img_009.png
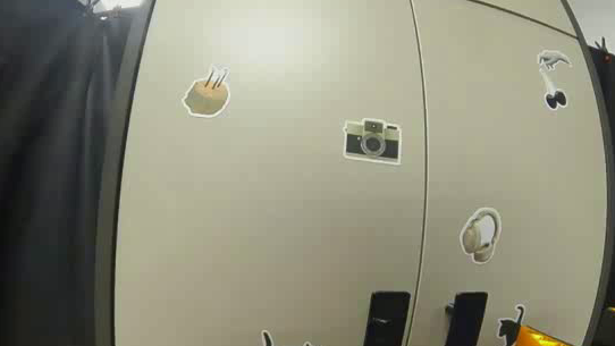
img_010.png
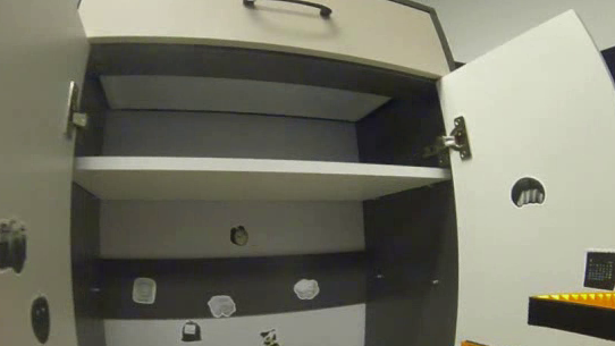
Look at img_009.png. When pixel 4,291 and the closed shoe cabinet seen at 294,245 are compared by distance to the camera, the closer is the closed shoe cabinet seen at 294,245.
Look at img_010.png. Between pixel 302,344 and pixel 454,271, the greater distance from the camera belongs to pixel 302,344.
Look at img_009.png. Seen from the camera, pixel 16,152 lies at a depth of forty-nine centimetres.
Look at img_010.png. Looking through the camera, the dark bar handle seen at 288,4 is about thirty-seven centimetres away.
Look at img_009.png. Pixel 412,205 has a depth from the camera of twenty-eight centimetres.
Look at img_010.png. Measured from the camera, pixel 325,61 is thirty-seven centimetres away.
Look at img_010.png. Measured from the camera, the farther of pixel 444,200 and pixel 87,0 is pixel 444,200.
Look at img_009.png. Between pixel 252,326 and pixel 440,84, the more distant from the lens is pixel 440,84.
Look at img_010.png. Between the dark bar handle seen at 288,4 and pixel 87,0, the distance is twenty-one centimetres.
